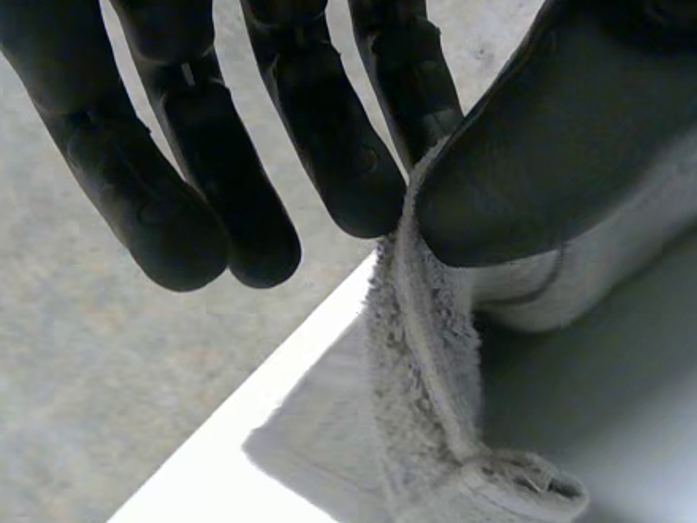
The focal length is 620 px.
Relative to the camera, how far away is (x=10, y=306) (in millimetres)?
591

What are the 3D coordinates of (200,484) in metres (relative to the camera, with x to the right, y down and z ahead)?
(-0.128, 0.192, 0.528)

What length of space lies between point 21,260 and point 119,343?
0.392 feet

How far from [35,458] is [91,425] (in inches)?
2.29

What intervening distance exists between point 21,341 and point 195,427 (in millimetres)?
188

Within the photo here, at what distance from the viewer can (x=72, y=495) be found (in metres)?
0.607

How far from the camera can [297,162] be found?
2.233 ft

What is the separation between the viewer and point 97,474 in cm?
61.5

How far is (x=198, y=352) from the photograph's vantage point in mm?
647

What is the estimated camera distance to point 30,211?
597 mm

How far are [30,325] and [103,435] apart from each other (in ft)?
0.422

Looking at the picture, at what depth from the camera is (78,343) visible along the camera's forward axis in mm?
610

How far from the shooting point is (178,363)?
640 millimetres

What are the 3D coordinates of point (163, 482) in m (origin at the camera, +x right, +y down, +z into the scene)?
(-0.179, 0.215, 0.595)

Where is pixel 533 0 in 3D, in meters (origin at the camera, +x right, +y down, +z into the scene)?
(0.229, -0.322, 0.779)

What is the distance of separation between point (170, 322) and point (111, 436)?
0.128 metres

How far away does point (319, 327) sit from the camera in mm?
633

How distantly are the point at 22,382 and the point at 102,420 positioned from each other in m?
0.082
